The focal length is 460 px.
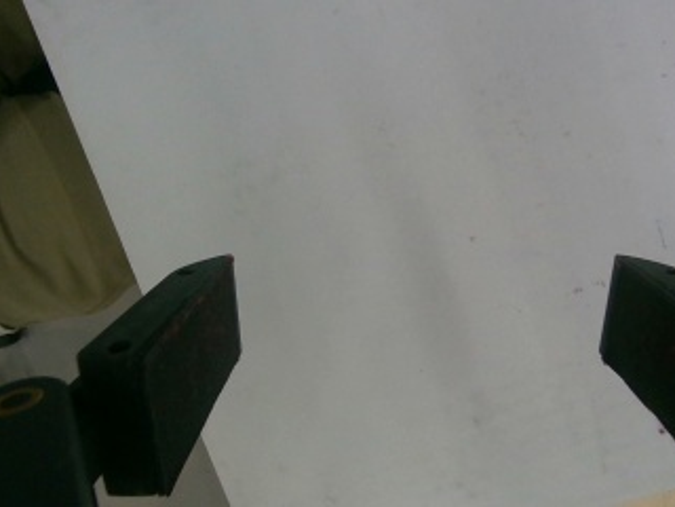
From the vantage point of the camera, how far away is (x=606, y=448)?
21.8 centimetres

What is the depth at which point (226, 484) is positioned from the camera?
246 mm

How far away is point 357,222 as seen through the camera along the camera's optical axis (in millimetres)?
219

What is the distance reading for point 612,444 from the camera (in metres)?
0.218

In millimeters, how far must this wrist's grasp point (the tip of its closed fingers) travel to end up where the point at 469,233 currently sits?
112

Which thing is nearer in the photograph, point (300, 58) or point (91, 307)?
point (300, 58)

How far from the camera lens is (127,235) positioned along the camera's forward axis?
23.4 centimetres

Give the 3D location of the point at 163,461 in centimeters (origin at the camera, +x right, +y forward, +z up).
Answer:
(-2.6, 7.0, -3.1)

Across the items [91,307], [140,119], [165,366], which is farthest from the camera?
[91,307]

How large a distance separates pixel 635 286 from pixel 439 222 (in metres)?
0.133

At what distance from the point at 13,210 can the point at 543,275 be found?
1.162 feet

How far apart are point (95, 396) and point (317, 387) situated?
17.5cm

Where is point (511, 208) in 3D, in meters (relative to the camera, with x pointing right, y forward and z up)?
(0.082, 0.209, 0.021)

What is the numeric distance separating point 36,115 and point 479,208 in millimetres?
342

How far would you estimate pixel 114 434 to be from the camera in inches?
2.67

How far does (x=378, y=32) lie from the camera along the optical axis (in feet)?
0.676

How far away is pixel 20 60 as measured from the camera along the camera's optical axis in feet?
1.318

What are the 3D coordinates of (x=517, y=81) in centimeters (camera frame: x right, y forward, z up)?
(8.2, 20.1, 7.8)

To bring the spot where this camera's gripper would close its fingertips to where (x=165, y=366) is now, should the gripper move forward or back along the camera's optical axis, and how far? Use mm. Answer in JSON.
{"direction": "back", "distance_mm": 41}

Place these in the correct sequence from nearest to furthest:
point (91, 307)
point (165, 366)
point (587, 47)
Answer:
point (165, 366) < point (587, 47) < point (91, 307)

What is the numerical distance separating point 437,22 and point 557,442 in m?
0.211

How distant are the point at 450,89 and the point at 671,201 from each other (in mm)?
116

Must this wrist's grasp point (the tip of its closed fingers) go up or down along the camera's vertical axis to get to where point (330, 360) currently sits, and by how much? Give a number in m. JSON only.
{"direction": "down", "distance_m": 0.047}

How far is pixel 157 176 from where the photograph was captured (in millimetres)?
228

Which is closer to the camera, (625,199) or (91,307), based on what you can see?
(625,199)

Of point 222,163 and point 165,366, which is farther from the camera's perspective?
point 222,163

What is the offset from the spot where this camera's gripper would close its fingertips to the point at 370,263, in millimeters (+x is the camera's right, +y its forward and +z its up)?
(-2, 109, 2)
